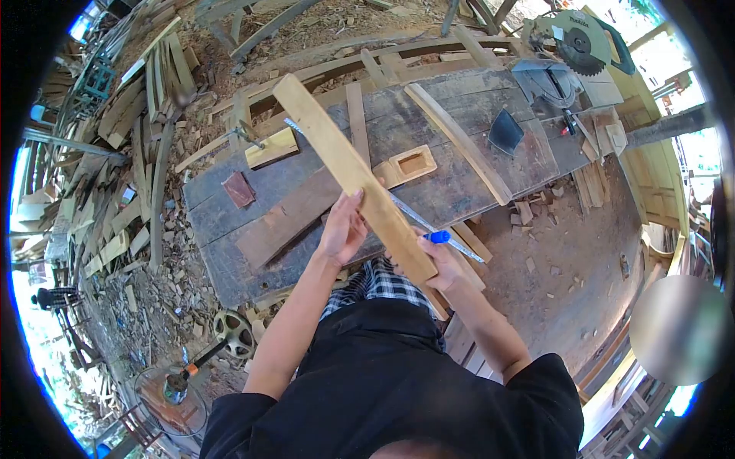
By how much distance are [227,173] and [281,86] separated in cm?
35.3

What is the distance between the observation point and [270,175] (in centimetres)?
57.6

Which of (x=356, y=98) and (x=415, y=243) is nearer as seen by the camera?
(x=415, y=243)

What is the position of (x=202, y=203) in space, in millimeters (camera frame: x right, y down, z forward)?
(-514, -83, 585)

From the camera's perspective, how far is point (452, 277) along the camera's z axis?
1.294 ft

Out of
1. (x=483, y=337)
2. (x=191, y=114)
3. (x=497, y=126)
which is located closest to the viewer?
(x=483, y=337)

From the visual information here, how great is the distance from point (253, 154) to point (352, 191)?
0.38 metres

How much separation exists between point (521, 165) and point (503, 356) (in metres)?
0.54

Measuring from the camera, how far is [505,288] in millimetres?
1328

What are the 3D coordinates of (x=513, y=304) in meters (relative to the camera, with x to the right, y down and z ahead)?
(0.973, 0.506, 1.322)

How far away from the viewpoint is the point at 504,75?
0.57 meters

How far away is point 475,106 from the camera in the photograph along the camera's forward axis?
0.57m

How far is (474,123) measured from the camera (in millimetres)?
575

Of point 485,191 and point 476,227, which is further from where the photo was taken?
point 476,227

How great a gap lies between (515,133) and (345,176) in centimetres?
54.3

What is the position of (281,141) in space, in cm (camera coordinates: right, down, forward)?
(-23.0, -23.2, 55.4)

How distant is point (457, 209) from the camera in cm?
58.5

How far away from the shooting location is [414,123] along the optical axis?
1.884 feet

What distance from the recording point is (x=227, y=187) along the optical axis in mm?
565

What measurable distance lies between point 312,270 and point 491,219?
128.2 centimetres

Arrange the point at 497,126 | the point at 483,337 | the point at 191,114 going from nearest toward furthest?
the point at 483,337, the point at 497,126, the point at 191,114

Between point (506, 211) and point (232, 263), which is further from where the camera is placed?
point (506, 211)

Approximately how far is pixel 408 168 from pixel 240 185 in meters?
0.45
